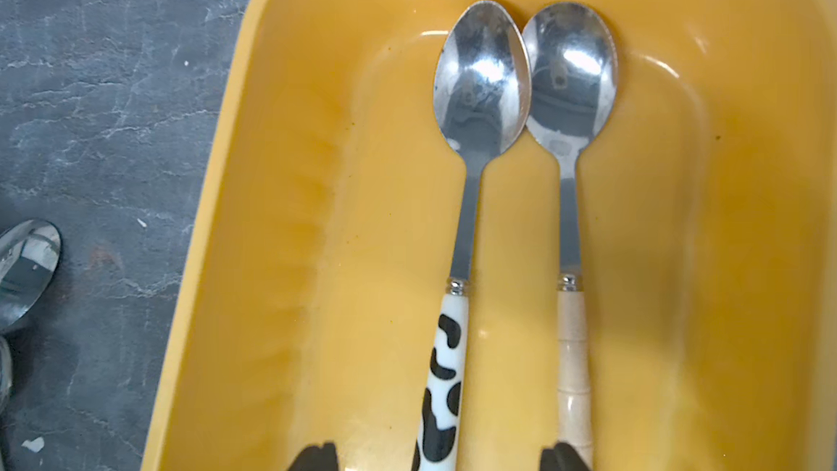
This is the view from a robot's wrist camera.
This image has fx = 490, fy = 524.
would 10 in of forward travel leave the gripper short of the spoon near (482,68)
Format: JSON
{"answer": false}

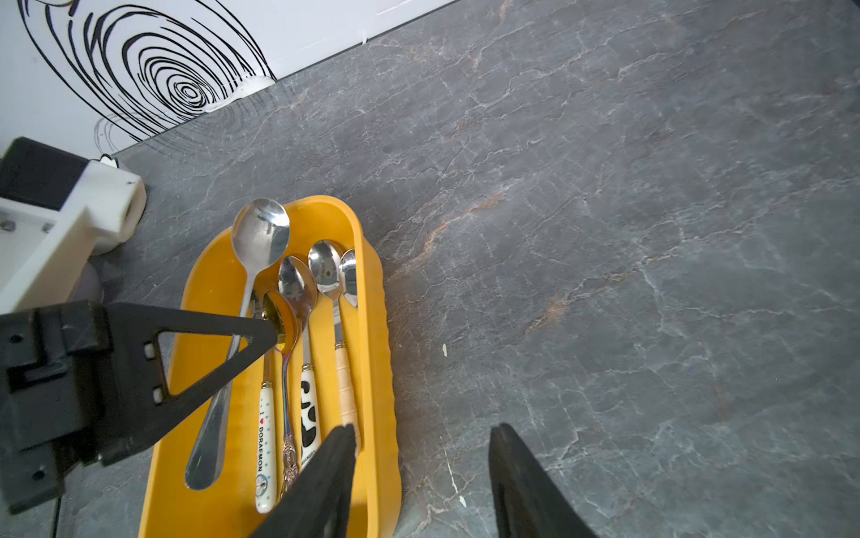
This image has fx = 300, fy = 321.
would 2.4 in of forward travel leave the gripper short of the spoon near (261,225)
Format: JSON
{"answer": true}

